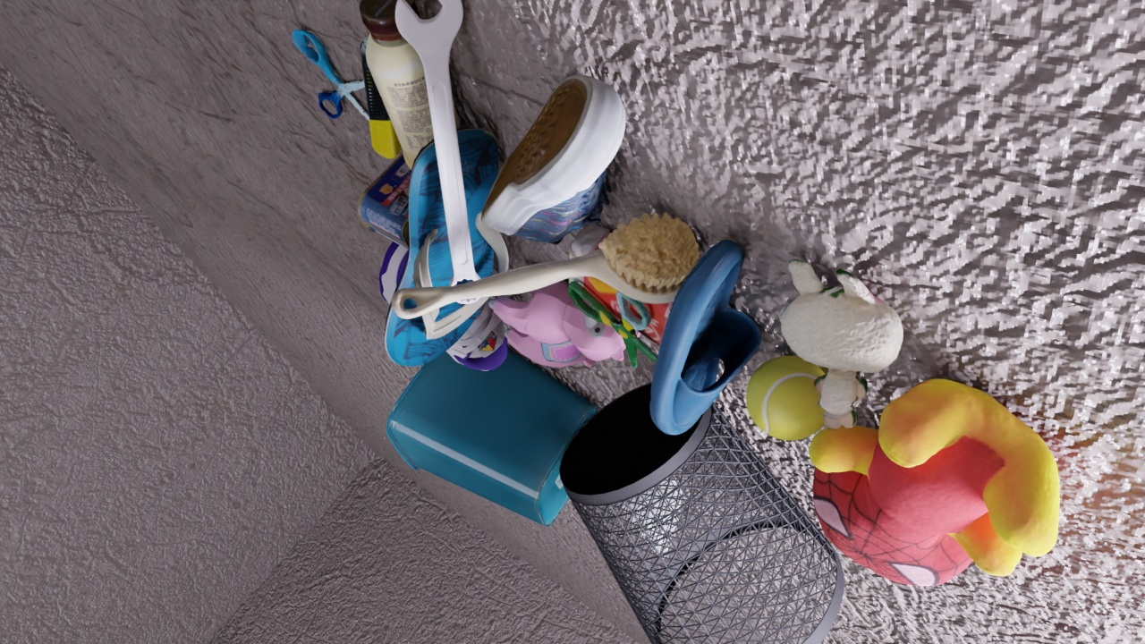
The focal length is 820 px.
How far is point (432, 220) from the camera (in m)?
0.73
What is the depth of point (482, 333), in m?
0.87
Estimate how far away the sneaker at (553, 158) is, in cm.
59.8
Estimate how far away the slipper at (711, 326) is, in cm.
62.9
